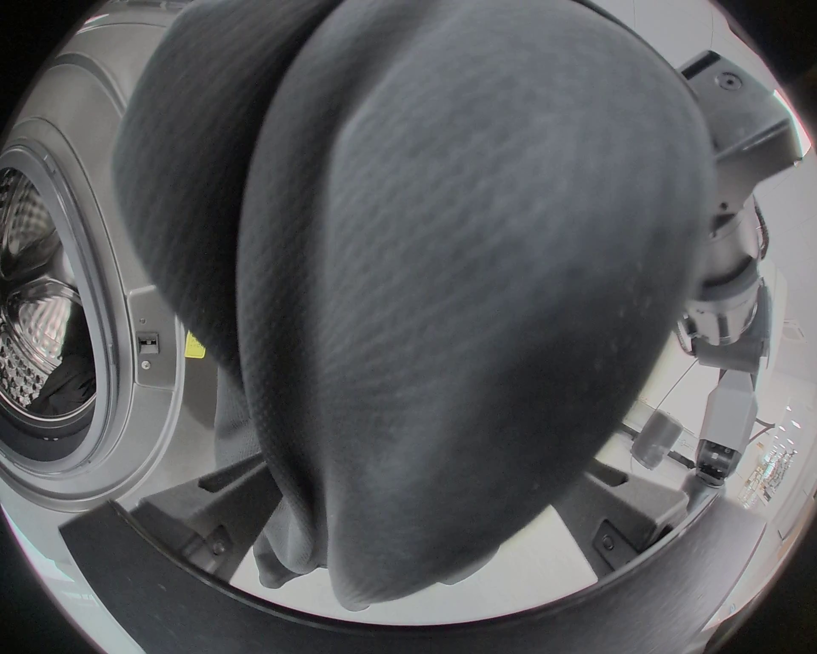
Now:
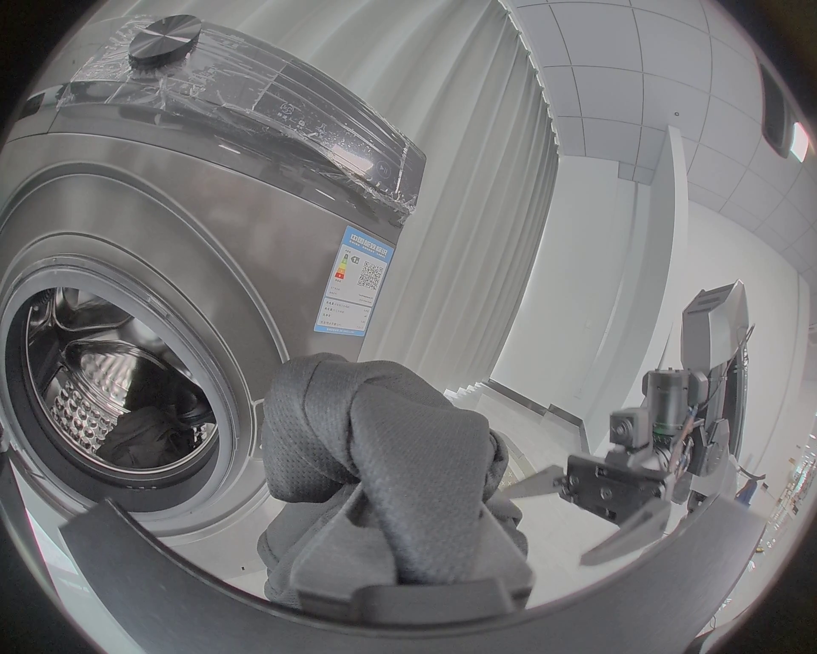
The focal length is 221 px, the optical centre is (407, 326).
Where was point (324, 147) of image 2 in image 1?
out of view
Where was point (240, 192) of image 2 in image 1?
out of view
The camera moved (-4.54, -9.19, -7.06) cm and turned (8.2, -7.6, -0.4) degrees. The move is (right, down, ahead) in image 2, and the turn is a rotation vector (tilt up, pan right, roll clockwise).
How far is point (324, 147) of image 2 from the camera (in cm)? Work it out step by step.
In image 1: out of view, so can't triangulate
Depth by eye: about 14.5 cm
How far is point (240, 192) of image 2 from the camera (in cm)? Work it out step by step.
In image 1: out of view, so can't triangulate
Depth by eye: about 12.5 cm
